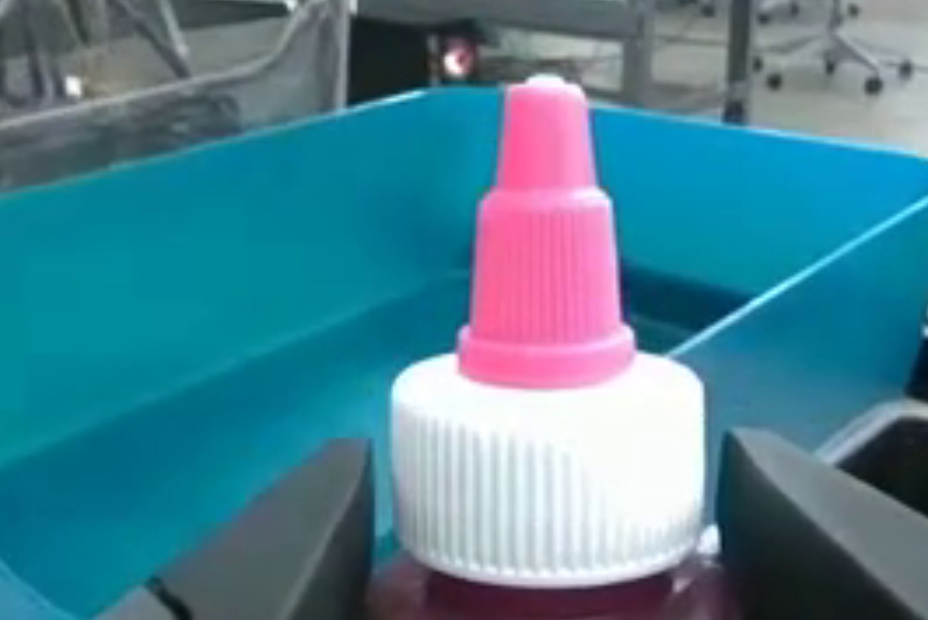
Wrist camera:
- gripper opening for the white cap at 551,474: 1.5 cm
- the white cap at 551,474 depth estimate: 8.9 cm
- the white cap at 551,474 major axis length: 2.5 cm
